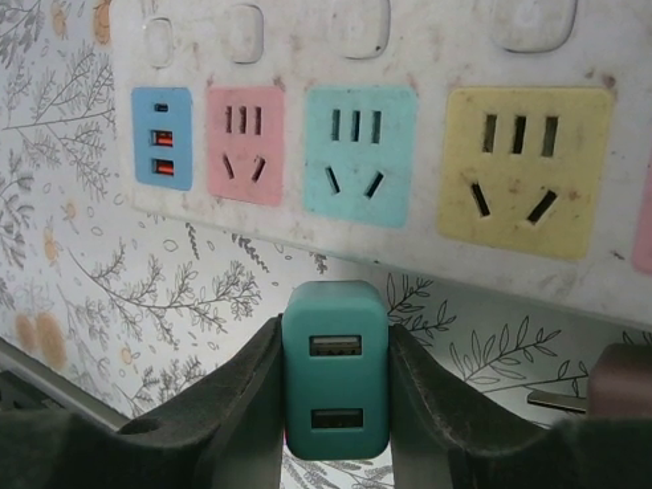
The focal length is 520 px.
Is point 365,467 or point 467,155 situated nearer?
point 467,155

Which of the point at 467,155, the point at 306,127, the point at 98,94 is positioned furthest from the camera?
the point at 98,94

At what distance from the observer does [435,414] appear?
0.081m

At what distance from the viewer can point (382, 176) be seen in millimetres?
130

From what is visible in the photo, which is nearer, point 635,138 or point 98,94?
point 635,138

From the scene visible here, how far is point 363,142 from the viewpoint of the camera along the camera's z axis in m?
0.132

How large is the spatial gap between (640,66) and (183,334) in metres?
0.214

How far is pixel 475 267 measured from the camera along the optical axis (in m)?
0.117

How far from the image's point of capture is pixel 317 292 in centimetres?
13.4

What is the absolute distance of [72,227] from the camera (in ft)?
1.001

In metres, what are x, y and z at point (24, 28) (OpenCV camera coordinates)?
(-0.170, -0.122, 0.304)

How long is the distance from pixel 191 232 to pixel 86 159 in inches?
3.62

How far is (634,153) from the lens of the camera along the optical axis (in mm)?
94

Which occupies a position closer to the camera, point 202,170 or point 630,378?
point 630,378

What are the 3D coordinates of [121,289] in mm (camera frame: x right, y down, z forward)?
(-109, 24, 280)

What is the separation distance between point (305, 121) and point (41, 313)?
0.954ft

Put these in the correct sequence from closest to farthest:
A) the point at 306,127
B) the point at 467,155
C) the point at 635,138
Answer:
the point at 635,138 < the point at 467,155 < the point at 306,127

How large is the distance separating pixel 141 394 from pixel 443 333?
19.3 centimetres

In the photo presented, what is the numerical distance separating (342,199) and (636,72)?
72 millimetres

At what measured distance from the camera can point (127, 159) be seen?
201 millimetres

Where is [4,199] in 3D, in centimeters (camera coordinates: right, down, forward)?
(-21.9, -3.0, 36.2)

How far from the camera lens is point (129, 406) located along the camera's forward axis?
0.295m

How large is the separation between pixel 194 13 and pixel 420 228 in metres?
0.101
